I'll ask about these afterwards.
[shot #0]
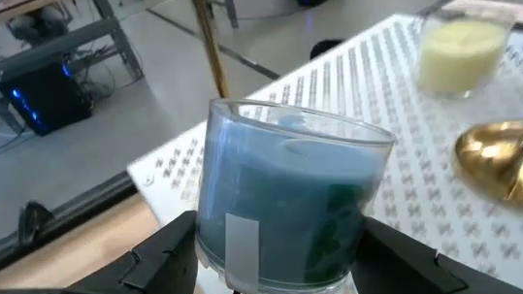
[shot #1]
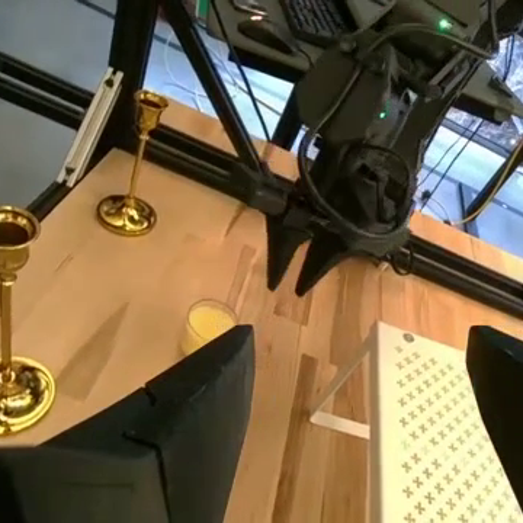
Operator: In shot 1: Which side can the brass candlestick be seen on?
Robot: left
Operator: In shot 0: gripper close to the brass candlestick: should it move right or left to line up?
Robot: right
